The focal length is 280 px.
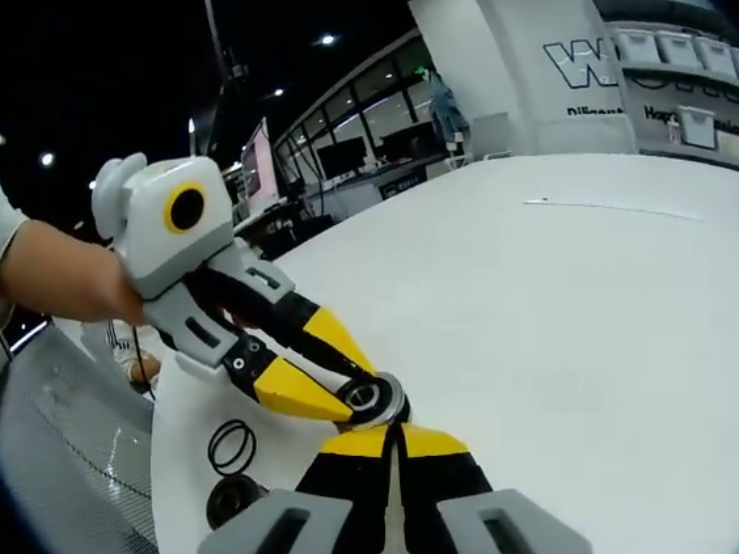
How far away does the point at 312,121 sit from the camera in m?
4.057

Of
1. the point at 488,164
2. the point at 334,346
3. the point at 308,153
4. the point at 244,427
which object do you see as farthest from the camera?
the point at 308,153

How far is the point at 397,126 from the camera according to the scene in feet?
10.513

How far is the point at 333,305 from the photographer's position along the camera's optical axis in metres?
0.294

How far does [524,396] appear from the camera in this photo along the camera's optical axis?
0.115 metres

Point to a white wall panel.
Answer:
(583, 63)

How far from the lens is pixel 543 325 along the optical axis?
0.498 feet

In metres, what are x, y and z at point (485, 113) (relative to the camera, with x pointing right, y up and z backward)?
(0.939, 1.397, -1.897)

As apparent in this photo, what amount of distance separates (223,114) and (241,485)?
0.808 metres

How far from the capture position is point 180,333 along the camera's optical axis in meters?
0.113

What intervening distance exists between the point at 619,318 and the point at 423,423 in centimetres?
13.9

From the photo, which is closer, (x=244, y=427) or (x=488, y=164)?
(x=244, y=427)

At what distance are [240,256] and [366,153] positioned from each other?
8.469 ft

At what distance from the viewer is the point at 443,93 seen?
1834 millimetres

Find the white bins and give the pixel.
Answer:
(695, 121)

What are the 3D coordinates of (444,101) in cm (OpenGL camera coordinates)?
(57.5, 142.3, -185.6)

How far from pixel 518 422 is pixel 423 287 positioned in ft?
0.540

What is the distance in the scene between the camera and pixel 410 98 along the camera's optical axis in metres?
2.881

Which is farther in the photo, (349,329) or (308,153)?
(308,153)
